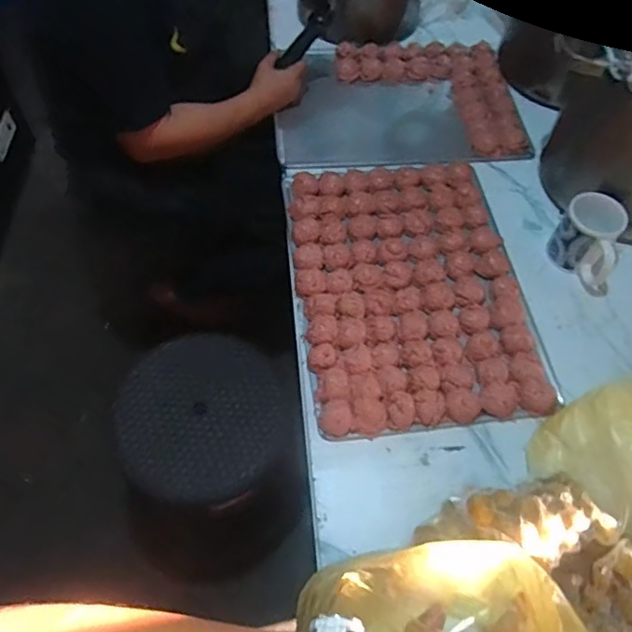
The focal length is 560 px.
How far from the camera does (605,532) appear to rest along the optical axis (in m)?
0.553

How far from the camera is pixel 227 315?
142.0 cm

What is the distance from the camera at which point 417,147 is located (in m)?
1.001

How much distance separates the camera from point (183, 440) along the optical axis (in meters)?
0.944

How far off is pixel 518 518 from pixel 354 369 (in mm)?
275

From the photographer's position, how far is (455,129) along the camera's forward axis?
1.019 m

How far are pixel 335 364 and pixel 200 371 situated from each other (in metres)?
0.354

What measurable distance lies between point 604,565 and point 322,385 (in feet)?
1.181

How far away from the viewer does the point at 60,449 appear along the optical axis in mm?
1381

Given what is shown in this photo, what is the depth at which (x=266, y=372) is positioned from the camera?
1.005 metres

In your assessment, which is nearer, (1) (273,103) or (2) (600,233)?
(2) (600,233)

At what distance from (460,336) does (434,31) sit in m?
0.698

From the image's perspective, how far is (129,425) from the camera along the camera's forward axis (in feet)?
3.088

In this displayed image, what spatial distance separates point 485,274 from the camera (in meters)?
0.827

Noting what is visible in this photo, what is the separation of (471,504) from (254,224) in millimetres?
957

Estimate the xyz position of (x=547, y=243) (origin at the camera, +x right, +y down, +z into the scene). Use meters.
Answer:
(0.361, -0.113, 0.874)

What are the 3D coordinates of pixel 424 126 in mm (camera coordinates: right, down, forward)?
(199, -347, 1027)

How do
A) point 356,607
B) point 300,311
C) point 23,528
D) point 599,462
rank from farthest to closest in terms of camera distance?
point 23,528 → point 300,311 → point 599,462 → point 356,607

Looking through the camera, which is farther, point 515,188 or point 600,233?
point 515,188

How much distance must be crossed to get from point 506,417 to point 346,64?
71.5 cm

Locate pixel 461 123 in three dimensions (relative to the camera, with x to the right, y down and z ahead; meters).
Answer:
(0.264, -0.349, 1.017)

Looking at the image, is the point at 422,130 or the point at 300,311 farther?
the point at 422,130

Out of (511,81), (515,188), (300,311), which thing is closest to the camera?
(300,311)
